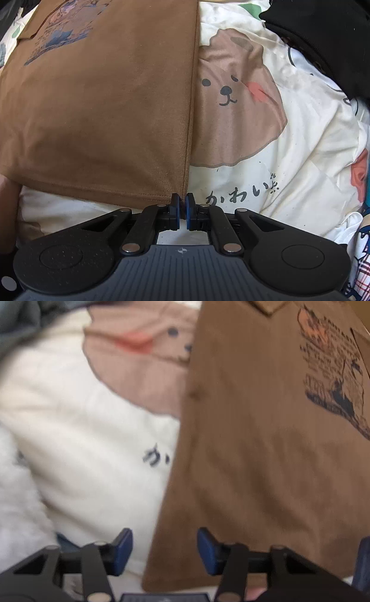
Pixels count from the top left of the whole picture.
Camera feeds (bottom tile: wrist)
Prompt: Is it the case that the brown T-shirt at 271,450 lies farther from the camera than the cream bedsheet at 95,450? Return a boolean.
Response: True

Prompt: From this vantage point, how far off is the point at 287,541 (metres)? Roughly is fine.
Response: 0.23 m

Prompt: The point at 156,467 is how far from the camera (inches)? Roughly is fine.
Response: 7 in

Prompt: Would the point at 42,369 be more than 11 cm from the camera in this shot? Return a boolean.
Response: True

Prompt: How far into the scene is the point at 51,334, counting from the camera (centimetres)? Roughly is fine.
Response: 17 cm

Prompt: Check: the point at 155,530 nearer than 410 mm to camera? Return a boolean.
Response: True

